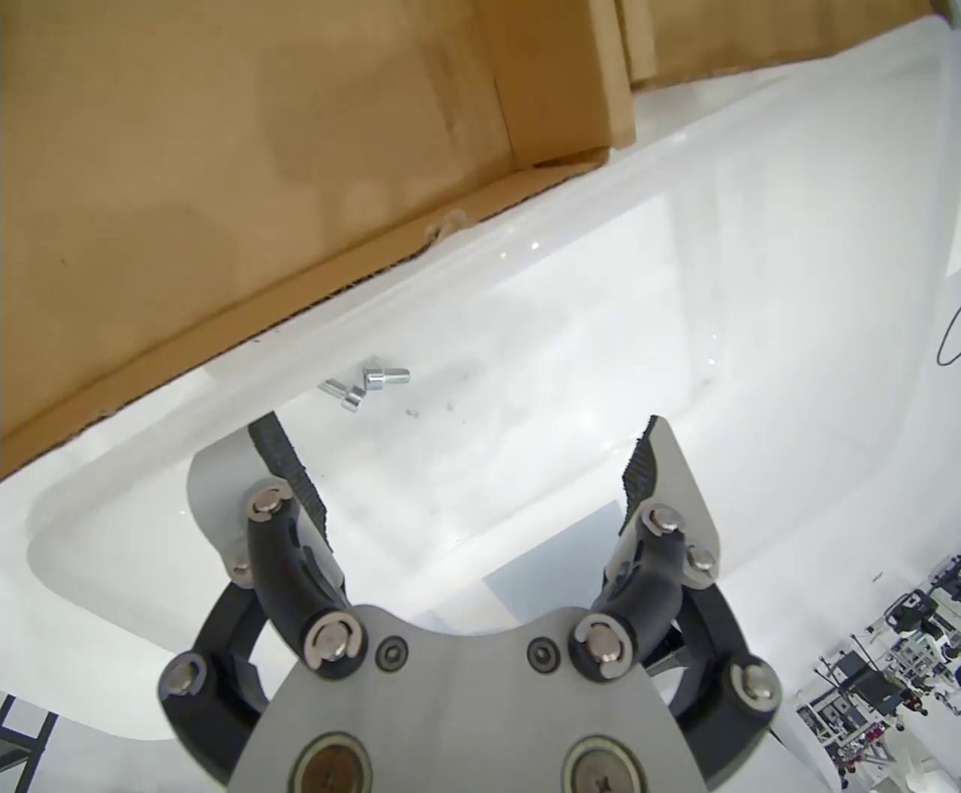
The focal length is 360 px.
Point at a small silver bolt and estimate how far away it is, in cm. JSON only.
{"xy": [375, 378], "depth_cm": 18.1}
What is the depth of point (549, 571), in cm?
29.2
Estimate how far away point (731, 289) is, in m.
0.219
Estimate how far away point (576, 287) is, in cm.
19.0
